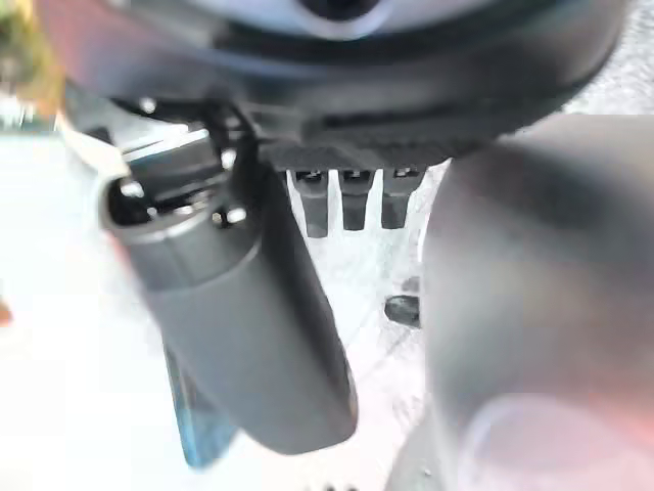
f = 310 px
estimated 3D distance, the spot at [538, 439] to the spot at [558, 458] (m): 0.006
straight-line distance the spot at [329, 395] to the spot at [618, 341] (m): 0.077
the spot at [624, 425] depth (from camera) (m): 0.067
